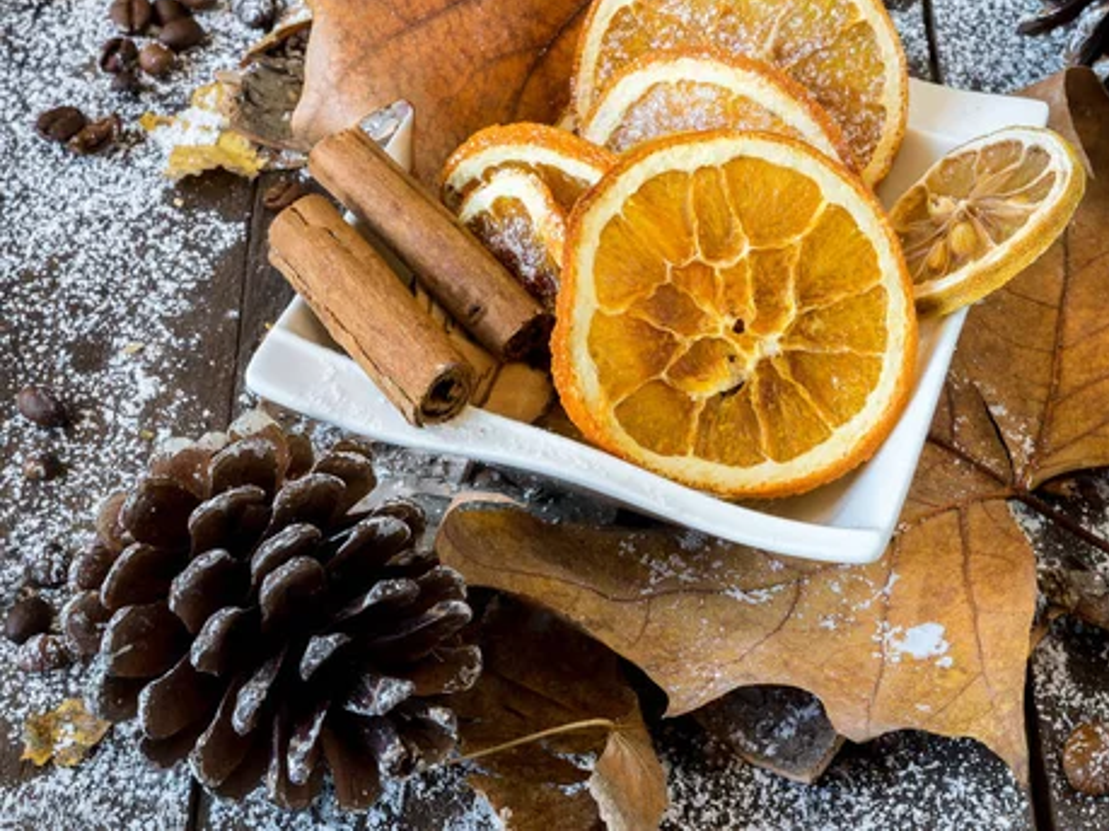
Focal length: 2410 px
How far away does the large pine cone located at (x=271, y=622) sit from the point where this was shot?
0.462 m
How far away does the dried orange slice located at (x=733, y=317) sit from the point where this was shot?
0.477 m
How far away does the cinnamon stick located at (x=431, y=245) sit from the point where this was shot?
0.493 m
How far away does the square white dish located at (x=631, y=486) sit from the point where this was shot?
0.462 m
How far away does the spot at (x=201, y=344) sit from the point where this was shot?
0.555 m
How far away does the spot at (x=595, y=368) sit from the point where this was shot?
0.468 m
